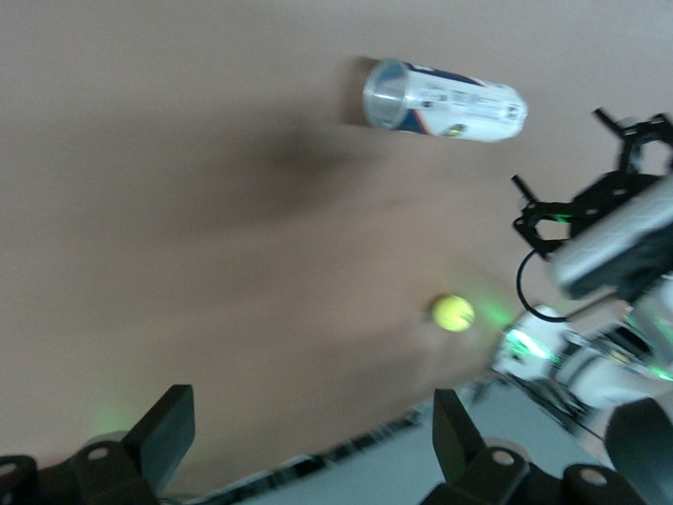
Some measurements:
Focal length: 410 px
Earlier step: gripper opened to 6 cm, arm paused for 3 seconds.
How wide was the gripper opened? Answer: The gripper was opened to 6 cm.
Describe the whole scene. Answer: A tilted view shows a plain, pale brownish surface with a printed cylindrical container and a small yellow-green ball on it. Black gripper fingers reach in from the bottom edge, and robot hardware with glowing green lights is at the right.
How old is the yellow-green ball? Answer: The photo can't show how old the ball is.
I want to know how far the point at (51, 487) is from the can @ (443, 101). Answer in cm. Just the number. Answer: 46.3
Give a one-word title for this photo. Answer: Robotics
